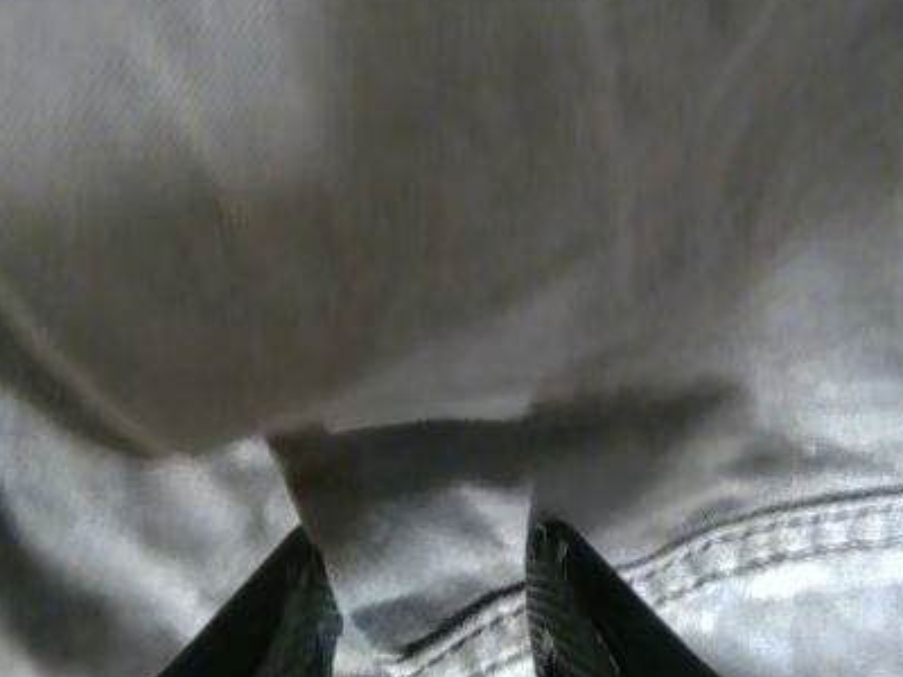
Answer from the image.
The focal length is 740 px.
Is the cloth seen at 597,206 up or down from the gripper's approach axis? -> Move the gripper up.
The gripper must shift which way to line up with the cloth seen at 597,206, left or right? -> Right for the cloth seen at 597,206.
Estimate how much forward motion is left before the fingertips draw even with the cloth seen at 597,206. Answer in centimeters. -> Looks like 2.8 cm.
